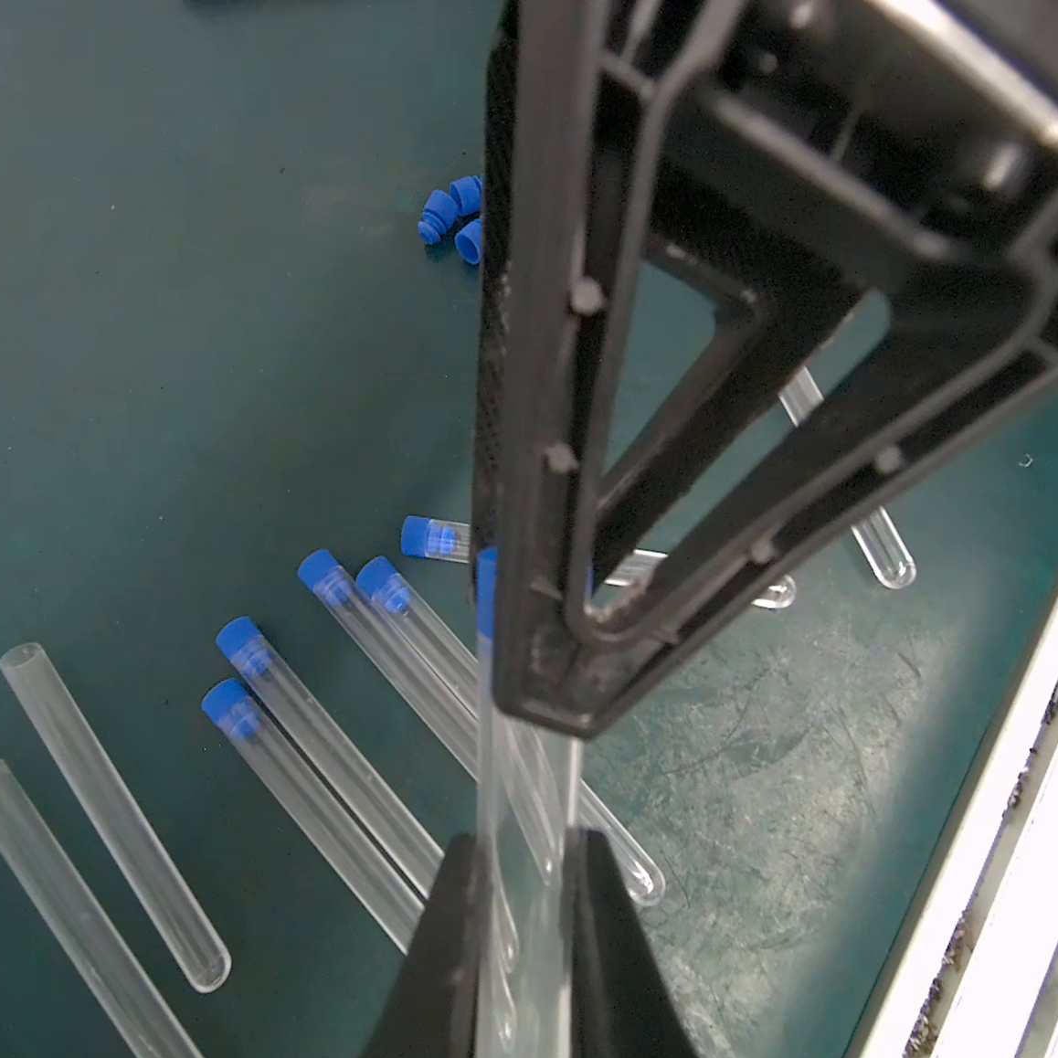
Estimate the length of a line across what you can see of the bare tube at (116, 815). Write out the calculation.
Physical size ≈ 15.2 cm
Opposite edges: (13, 648), (220, 984)
Apparent size = √((220 − 13)² + (984 − 648)²) = 395 px
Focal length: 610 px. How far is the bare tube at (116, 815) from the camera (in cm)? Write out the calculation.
Distance = focal length × physical size ÷ apparent size = 610 × 15.2 ÷ 395 = 23.5 cm
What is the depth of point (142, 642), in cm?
25.2
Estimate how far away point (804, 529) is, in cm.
7.0
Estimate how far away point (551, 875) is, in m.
0.08
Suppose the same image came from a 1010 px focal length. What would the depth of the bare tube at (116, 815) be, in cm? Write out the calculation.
Distance = focal length × physical size ÷ apparent size = 1010 × 15.2 ÷ 395 = 38.9 cm
